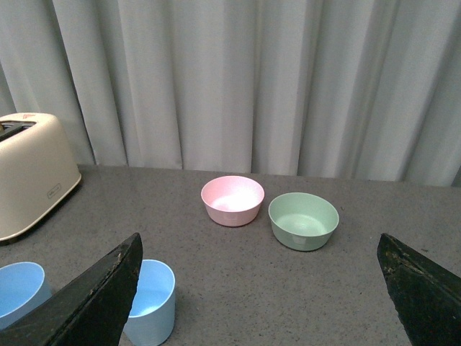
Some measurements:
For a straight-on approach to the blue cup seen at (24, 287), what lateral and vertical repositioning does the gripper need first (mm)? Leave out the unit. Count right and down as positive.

[-267, 230]

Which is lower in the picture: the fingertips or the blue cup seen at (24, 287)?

the blue cup seen at (24, 287)

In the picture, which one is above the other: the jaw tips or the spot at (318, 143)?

the spot at (318, 143)

